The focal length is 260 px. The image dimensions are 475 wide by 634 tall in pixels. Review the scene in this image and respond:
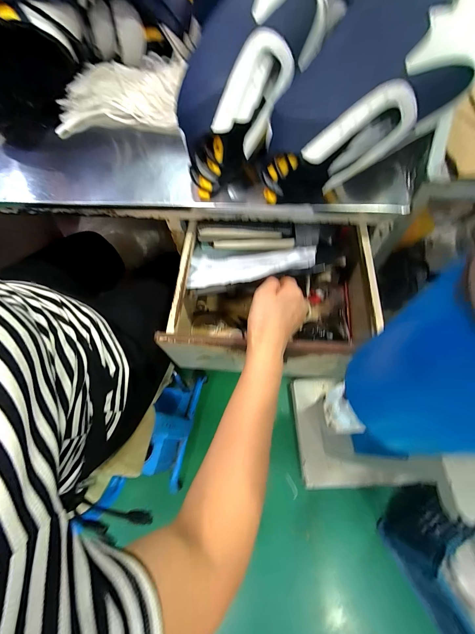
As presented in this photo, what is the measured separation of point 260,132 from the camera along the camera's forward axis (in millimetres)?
356

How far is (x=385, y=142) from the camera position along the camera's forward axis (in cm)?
32.3

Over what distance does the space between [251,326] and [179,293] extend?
0.15 metres

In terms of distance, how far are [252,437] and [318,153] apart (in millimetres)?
341

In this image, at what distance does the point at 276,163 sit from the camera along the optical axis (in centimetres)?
34.9

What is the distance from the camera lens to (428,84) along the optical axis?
276mm

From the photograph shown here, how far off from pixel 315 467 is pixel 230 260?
2.587 ft

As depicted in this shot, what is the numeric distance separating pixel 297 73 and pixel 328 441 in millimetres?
960

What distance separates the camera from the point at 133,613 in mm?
156

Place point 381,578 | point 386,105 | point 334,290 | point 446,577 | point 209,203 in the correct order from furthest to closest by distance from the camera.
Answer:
point 381,578, point 446,577, point 334,290, point 209,203, point 386,105

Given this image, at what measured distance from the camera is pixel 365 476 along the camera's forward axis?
849 mm

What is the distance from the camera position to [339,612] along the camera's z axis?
0.77 metres

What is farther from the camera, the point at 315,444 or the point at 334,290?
the point at 315,444

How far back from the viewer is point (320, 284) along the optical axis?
0.50 metres

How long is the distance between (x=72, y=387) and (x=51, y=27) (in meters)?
0.58

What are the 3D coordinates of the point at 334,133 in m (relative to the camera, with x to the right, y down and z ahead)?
(0.113, -0.216, 0.307)

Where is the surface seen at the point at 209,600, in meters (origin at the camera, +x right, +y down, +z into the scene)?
(-0.021, 0.212, 0.196)

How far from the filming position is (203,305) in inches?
20.10

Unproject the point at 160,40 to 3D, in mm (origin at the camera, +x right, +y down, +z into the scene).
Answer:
(-166, -593, 561)

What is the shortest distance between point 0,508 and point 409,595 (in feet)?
3.72

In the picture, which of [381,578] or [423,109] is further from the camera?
[381,578]

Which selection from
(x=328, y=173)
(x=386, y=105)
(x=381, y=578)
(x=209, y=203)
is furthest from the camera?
(x=381, y=578)

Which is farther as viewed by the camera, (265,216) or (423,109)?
(265,216)
